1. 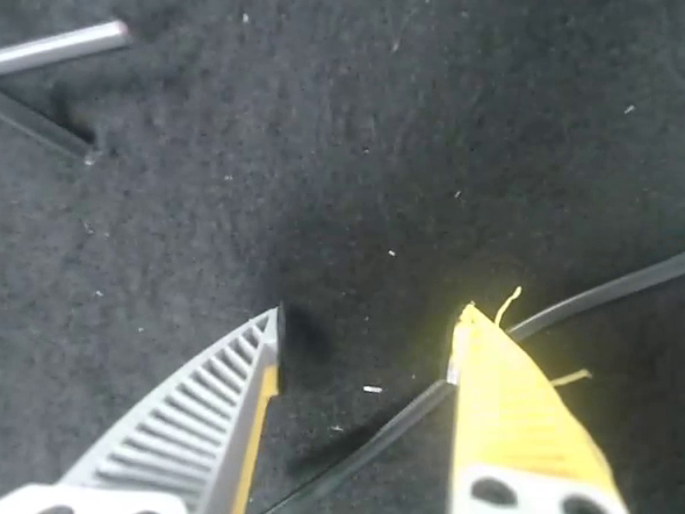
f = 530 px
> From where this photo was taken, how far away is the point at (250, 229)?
120 millimeters
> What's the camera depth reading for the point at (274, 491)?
131 millimeters
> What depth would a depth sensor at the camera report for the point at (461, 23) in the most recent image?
115 millimeters
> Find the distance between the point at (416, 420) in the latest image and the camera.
130 millimeters
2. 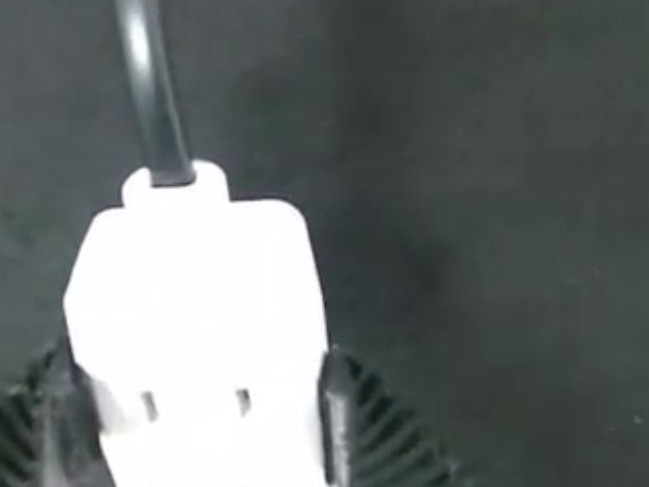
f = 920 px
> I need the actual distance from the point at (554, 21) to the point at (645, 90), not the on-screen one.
21 millimeters
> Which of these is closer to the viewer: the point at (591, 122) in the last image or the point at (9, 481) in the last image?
The point at (9, 481) in the last image
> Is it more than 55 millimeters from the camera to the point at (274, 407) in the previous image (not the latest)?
Yes
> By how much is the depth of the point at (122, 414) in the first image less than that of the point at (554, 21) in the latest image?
34 millimeters
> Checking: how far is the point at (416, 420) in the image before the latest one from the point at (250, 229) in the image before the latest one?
61 millimeters
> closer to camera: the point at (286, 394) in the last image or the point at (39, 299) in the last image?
The point at (286, 394) in the last image
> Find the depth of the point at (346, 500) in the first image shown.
133 millimeters
